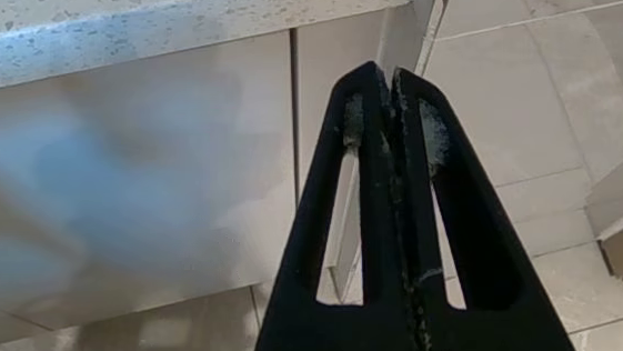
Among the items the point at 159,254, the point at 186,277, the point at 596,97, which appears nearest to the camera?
the point at 596,97

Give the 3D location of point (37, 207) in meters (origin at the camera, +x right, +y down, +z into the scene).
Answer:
(-0.202, 0.023, 0.533)

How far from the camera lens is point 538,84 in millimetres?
428

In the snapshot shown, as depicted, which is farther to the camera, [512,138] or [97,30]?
[512,138]

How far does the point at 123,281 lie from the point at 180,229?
7.46 inches

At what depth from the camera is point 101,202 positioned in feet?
1.839

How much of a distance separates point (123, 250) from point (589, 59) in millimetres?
476

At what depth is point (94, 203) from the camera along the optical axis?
556 millimetres

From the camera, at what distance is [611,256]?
105.2cm

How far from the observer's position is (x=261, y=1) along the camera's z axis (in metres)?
0.298

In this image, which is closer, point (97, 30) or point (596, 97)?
point (97, 30)

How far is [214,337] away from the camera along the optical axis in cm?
104.2

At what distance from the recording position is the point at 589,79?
441 millimetres

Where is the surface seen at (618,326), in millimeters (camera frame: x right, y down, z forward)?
(450, 221, 1068)

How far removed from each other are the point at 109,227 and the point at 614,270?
0.766 m

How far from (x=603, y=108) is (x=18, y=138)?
0.388m

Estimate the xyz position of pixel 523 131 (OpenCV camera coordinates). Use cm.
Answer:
(15.1, -3.1, 51.0)

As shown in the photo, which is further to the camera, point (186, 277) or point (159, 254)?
point (186, 277)

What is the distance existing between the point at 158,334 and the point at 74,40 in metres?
0.806

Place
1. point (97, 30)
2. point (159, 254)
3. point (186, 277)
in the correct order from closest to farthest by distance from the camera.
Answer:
point (97, 30)
point (159, 254)
point (186, 277)

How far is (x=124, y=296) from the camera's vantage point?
912 millimetres

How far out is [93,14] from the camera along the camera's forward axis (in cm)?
28.7

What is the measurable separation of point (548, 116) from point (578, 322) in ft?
2.216
